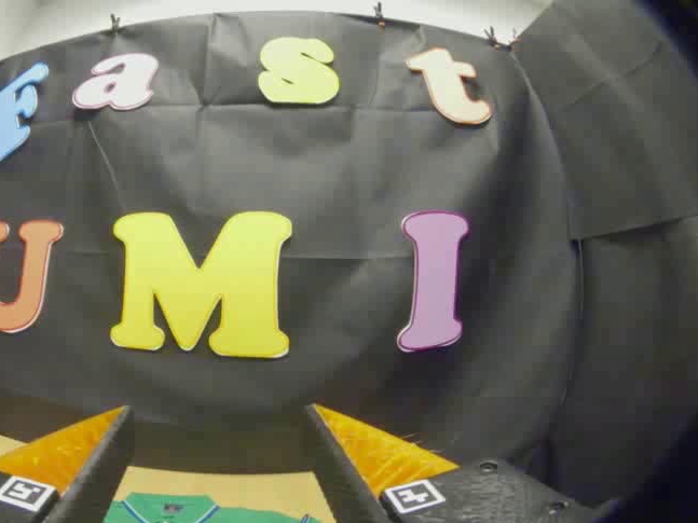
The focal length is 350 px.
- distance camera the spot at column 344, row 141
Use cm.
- Looks like 74.7 centimetres.
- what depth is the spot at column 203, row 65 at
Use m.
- Estimated at 0.701 metres.
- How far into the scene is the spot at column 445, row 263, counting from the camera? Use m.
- 0.697 metres or so.
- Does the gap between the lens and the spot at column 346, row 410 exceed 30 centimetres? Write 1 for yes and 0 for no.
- 1
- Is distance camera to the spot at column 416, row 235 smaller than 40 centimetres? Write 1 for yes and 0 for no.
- 0
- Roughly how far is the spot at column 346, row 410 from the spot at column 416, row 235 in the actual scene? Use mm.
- About 412 millimetres, straight-line.
